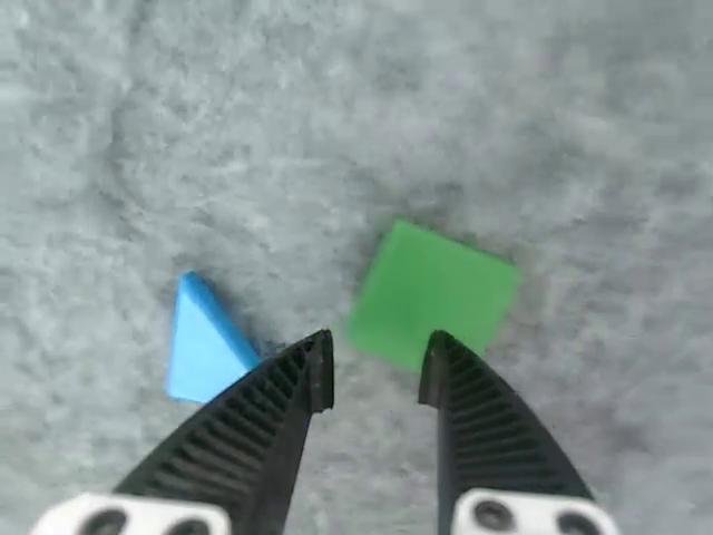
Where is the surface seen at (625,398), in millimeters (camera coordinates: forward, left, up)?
(151, -78, -39)

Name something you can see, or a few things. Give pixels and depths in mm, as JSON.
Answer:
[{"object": "light blue triangle", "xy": [203, 340], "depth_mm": 132}, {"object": "green square", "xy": [435, 292], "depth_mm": 129}]

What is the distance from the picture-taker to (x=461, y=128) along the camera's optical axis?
0.127 metres

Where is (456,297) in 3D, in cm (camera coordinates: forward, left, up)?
(12.9, -2.3, -0.7)

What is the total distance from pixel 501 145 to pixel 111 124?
0.097 metres

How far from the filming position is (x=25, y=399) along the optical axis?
0.471 feet

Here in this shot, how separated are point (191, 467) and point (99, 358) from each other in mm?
73

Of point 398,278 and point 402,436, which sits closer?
point 398,278

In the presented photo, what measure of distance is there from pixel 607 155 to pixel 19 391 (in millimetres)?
174

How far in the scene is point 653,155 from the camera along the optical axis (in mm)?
131

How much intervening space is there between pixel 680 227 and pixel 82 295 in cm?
16.2

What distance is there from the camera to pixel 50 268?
13.3cm

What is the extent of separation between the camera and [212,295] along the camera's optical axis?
0.444ft

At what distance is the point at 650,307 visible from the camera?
0.143 meters

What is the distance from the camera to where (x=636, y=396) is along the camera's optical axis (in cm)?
15.1

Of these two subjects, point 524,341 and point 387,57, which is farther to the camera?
point 524,341

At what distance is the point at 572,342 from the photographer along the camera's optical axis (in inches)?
5.71
